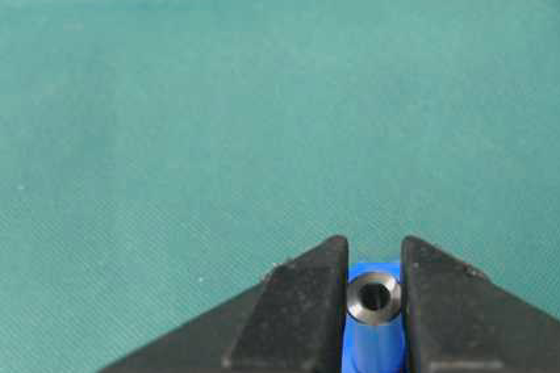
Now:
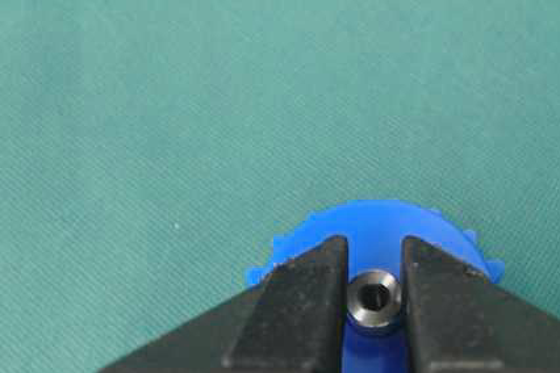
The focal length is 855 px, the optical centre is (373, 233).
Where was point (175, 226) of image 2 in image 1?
[199, 280]
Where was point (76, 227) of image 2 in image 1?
[110, 279]
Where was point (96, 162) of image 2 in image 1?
[128, 219]
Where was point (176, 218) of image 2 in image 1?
[201, 272]
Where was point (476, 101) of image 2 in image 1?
[473, 169]
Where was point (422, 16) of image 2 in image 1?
[426, 90]
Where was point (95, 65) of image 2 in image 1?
[128, 129]
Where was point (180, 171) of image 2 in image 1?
[205, 229]
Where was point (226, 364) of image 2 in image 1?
on the gripper
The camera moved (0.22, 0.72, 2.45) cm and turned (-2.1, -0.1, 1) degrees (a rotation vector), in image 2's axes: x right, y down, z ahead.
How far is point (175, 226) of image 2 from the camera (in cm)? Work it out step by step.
Match in image 1: (199, 280)
Lens distortion: small
Without the rotation = (199, 280) rotated by (2.1, 0.1, -1) degrees = (201, 252)
Parallax in x = 201 - 175 = 26 px
Pixels from centre = 201 - 373 = -172 px
Depth = (focal length · move right - pixels from centre · move ahead) / parallax = (855 · 0.22 - (-172) · 2.45) / 26 = (188.1 - (-421.4)) / 26 = 609.5 / 26 = 23.4 cm
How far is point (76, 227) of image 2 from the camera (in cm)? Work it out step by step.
Match in image 1: (110, 279)
Lens distortion: small
Without the rotation = (110, 279) rotated by (2.1, 0.1, -1) degrees = (113, 252)
Parallax in x = 113 - 76 = 37 px
Pixels from centre = 113 - 373 = -260 px
Depth = (focal length · move right - pixels from centre · move ahead) / parallax = (855 · 0.22 - (-260) · 2.45) / 37 = (188.1 - (-637)) / 37 = 825.1 / 37 = 22.3 cm
